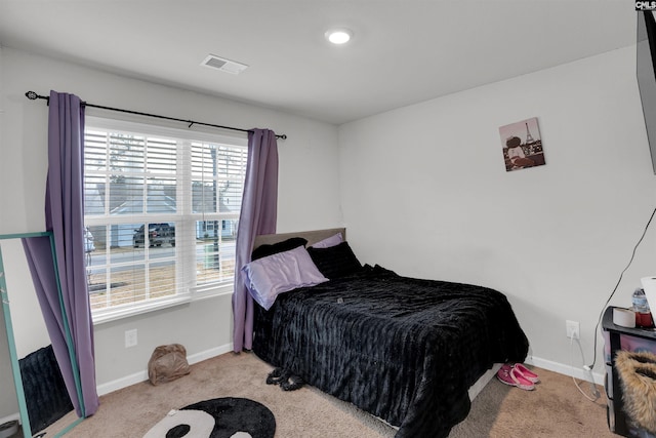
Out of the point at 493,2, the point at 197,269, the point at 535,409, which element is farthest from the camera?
the point at 197,269

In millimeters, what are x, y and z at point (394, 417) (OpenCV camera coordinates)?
(365, 1099, 1816)

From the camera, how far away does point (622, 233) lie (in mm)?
2205

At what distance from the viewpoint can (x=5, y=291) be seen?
5.73ft

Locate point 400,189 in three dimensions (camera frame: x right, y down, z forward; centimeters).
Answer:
(75, -31, 342)

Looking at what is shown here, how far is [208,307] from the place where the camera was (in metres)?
2.89

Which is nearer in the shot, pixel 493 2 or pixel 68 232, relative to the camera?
pixel 493 2

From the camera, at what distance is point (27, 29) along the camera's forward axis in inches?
70.8

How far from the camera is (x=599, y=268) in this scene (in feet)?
7.52

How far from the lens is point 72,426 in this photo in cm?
197

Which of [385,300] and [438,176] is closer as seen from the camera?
[385,300]

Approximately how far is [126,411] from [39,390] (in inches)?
19.9

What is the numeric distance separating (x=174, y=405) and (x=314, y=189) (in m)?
2.37

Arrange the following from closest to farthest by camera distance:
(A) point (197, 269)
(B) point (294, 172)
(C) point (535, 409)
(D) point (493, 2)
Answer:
1. (D) point (493, 2)
2. (C) point (535, 409)
3. (A) point (197, 269)
4. (B) point (294, 172)

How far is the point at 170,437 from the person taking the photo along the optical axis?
184cm

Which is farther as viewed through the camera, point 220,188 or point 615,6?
point 220,188

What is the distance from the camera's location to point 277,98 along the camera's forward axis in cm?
303

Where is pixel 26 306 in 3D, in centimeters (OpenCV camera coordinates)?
(-173, 50, 188)

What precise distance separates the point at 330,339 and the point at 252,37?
77.0 inches

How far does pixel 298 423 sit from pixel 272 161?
220 cm

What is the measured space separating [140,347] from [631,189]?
3.63 m

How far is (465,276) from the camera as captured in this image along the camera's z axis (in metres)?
2.96

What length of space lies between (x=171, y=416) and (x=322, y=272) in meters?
1.65
